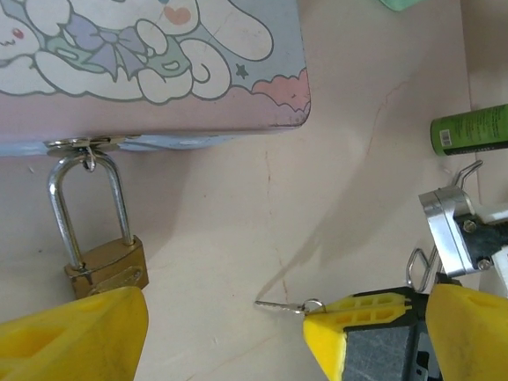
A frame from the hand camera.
**Question:** If the padlock at 106,268 switched sides relative to the gripper, would it end up on the camera's right?
**Answer:** yes

**Question:** To get the padlock at 106,268 more centred, should the arm rotate the camera a bit right?
**Answer:** no

